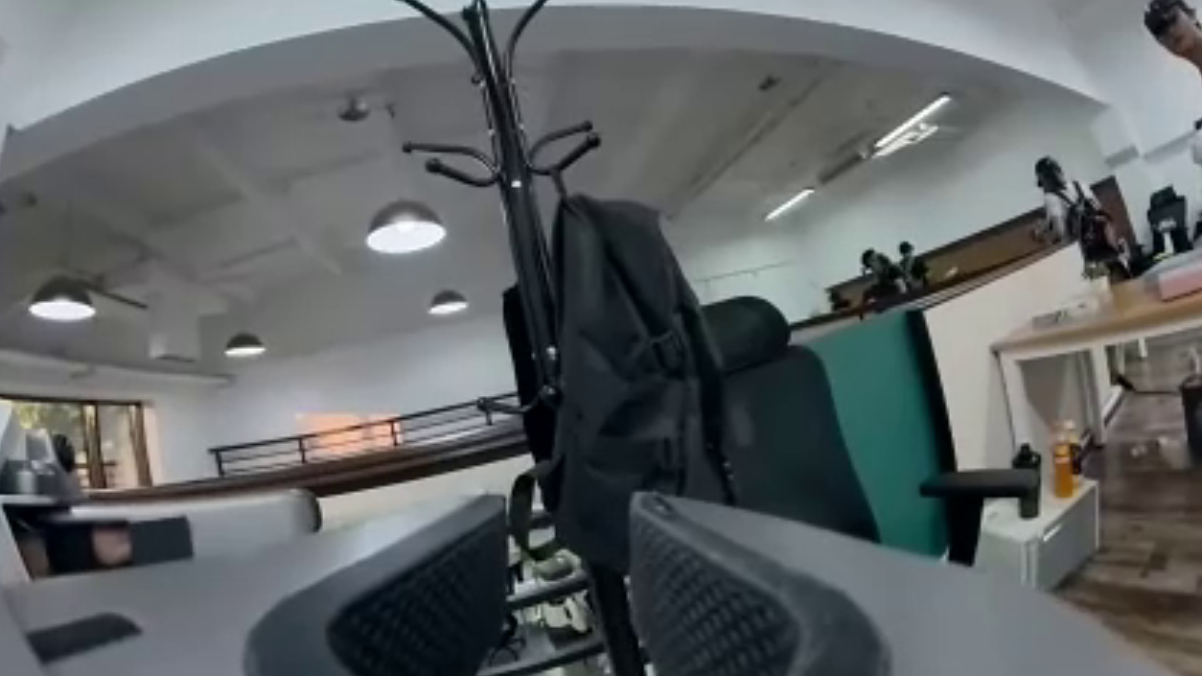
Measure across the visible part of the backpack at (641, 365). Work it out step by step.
True size ~ 34.1 cm
Opposite edges: (610, 567), (661, 237)
Size in pixels = sqrt((661 - 610)**2 + (567 - 237)**2) = 334 px
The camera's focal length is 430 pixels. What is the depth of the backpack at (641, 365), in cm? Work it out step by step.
Depth = focal length * true size / size in pixels = 430 * 34.1 / 334 = 43.9 cm
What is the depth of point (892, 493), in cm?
100.7
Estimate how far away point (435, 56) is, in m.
1.25
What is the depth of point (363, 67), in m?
1.20
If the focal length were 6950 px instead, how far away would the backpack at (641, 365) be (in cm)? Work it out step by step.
Depth = focal length * true size / size in pixels = 6950 * 34.1 / 334 = 709.6 cm
